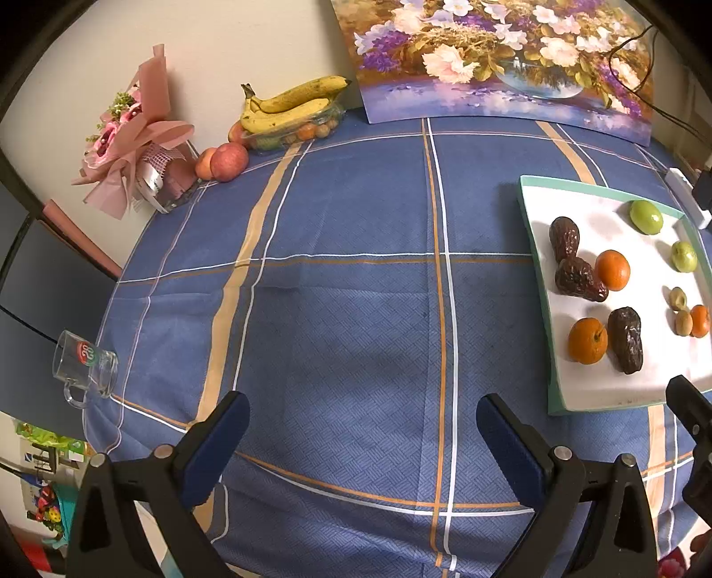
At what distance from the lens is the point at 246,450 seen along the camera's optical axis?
0.203 meters

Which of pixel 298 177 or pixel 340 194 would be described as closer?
pixel 340 194

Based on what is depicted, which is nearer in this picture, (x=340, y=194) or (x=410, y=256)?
(x=410, y=256)

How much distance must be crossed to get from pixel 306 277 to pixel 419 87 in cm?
35.3

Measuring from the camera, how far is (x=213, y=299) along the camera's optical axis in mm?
291

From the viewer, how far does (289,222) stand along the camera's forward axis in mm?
308

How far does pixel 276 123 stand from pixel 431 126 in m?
0.254

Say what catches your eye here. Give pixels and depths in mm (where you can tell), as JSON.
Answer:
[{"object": "pink bouquet", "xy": [134, 138]}, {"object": "glass mug", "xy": [85, 367]}, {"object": "apple", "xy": [228, 161], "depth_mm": 385}]

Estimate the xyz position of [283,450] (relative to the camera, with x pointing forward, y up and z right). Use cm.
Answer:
(19.7, -11.3, -6.2)

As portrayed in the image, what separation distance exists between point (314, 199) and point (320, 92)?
0.748ft

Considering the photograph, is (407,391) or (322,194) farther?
(322,194)

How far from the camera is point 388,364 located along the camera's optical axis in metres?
0.208

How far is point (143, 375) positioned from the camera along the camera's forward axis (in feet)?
0.910

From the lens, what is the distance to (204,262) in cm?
32.8

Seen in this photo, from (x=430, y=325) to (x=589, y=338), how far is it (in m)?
0.129

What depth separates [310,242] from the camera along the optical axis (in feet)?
0.933

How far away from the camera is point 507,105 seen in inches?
11.67

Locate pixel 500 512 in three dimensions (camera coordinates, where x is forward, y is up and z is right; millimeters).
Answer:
(134, -140, 98)
